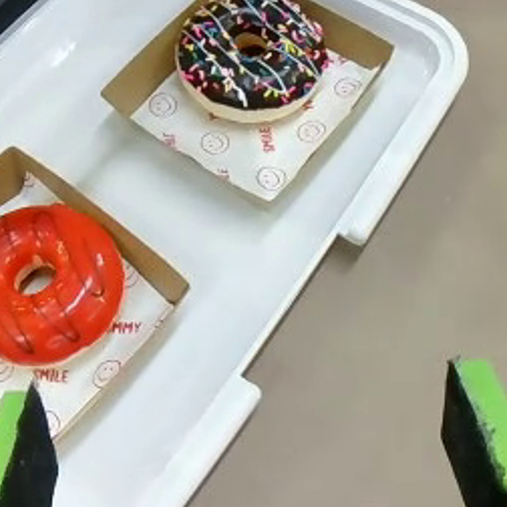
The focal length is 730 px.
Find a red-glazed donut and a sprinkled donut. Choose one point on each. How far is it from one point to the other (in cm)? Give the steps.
Red-glazed donut: pixel (43, 326), depth: about 35.8 cm
Sprinkled donut: pixel (250, 51), depth: about 45.1 cm
Offset in the image plane: about 18.8 cm
Depth offset = 45.1 - 35.8 = 9.3 cm
Straight-line distance = sqrt(offset in the image plane^2 + depth offset^2) = sqrt(18.8^2 + 9.3^2) = 21.0 cm
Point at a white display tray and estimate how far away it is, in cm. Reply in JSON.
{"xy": [151, 439], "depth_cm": 36.0}
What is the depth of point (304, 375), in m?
0.385
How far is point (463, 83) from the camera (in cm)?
48.4
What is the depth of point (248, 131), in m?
0.455
